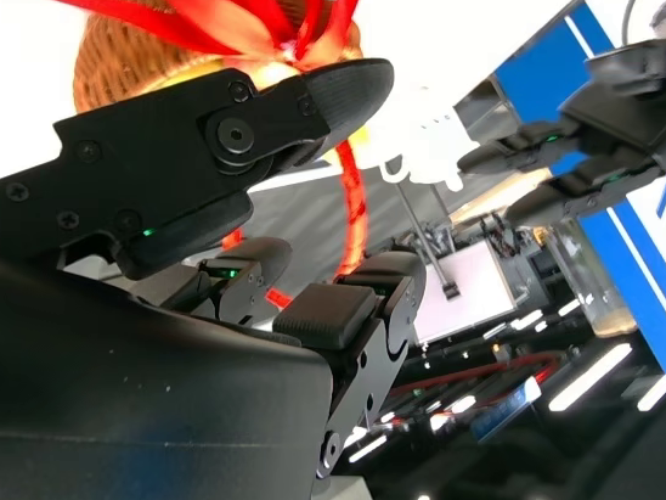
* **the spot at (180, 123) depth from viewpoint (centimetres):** 7.9
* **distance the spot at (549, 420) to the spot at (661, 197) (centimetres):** 304.7
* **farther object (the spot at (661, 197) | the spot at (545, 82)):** spot at (545, 82)
